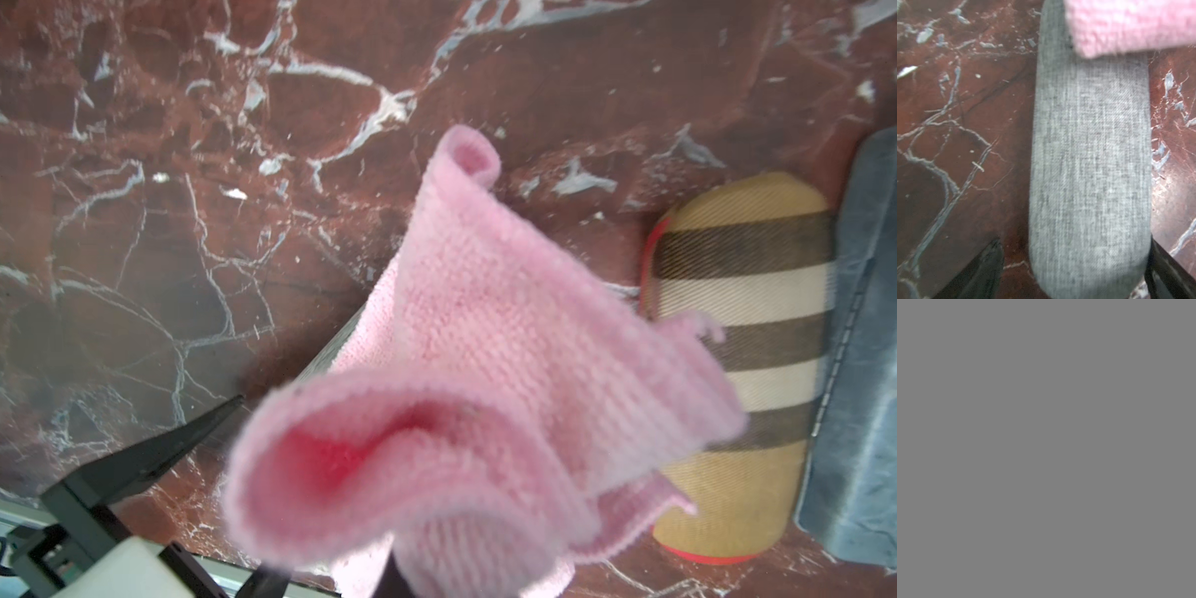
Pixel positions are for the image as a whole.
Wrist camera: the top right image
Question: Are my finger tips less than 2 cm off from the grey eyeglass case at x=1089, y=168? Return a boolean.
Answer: false

